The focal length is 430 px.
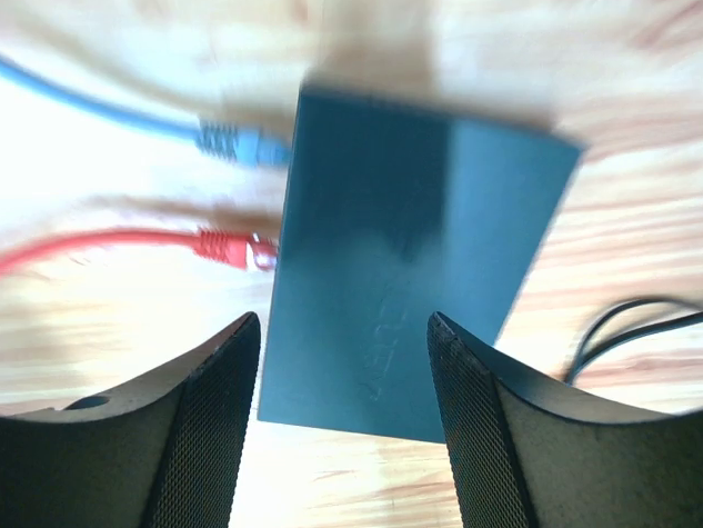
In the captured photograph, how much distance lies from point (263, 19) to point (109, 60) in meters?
0.059

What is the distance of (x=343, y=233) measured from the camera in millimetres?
162

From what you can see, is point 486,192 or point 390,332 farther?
point 390,332

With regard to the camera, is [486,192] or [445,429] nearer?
[445,429]

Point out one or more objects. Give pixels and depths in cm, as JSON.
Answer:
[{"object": "grey plug", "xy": [235, 143], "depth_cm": 15.1}, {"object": "switch", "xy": [408, 264], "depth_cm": 16.9}, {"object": "red plug", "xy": [232, 248], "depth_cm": 17.4}]

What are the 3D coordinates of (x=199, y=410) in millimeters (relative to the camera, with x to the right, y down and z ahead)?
(-31, 30, 88)

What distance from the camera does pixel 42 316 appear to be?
21.1 cm

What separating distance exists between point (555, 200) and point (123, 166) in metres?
0.169

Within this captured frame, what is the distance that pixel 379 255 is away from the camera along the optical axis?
0.167m

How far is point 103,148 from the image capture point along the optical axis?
16.9cm

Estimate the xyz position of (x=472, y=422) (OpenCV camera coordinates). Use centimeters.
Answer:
(2.8, 3.6, 9.9)

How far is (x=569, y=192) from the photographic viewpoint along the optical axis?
0.597ft

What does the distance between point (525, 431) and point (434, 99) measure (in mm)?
129

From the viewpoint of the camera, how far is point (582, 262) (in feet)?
0.654

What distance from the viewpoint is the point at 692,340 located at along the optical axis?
22.4cm

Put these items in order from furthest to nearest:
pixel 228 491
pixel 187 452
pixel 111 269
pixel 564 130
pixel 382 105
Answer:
pixel 111 269
pixel 564 130
pixel 382 105
pixel 228 491
pixel 187 452

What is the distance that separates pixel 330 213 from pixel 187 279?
0.086 m

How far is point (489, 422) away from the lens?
0.286 feet
